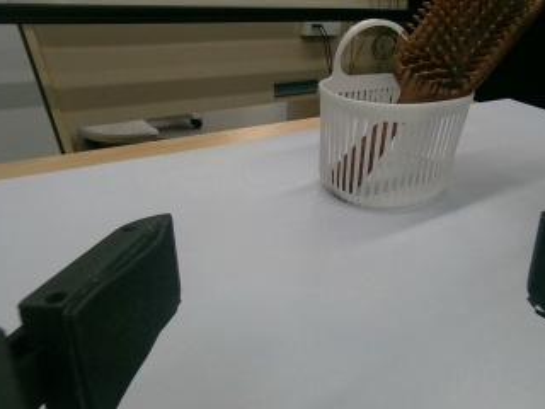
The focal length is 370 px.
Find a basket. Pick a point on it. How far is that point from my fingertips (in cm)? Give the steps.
Where the fingertips would meet: pixel (347, 225), depth ~ 11.2 cm
Basket: pixel (389, 140), depth ~ 27.7 cm
Forward = object depth - fingertip depth = 27.7 - 11.2 = 16.5 cm
Right of the fingertips ~ 4.7 cm
Down from the fingertips ~ -5.4 cm
Total distance = sqrt(forward**2 + right**2 + down**2) = sqrt(16.5**2 + 4.7**2 + (-5.4)**2) = 18.0 cm
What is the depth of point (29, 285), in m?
0.223
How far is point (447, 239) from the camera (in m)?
0.284
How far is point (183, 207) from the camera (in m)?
0.308
